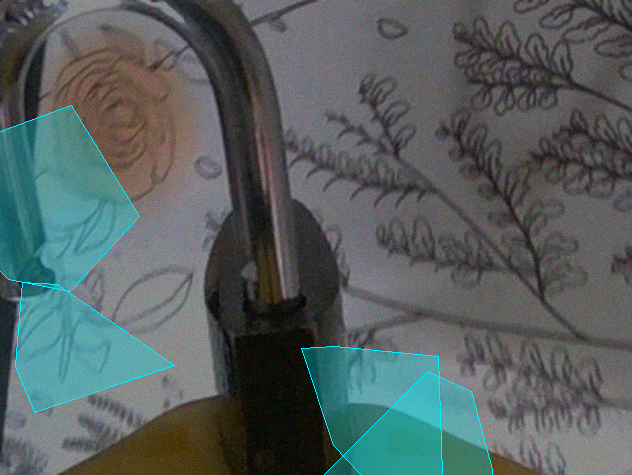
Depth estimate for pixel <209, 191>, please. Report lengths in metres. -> 0.127 m
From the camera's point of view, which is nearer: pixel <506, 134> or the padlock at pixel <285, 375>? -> the padlock at pixel <285, 375>
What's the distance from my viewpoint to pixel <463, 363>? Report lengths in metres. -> 0.114 m
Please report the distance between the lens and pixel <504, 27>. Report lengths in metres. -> 0.099 m
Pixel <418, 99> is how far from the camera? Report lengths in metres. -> 0.107 m
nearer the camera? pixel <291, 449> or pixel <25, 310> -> pixel <291, 449>
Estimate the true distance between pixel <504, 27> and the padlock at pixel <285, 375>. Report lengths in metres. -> 0.051 m
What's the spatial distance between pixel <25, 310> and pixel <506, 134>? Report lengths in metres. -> 0.100 m
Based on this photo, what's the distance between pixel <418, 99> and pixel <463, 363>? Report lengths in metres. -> 0.037 m
